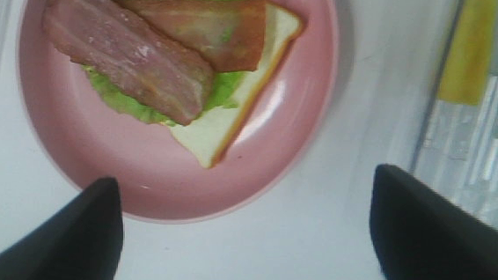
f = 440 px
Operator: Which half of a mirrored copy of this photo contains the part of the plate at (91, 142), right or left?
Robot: right
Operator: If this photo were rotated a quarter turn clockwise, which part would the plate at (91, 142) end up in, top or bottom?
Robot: top
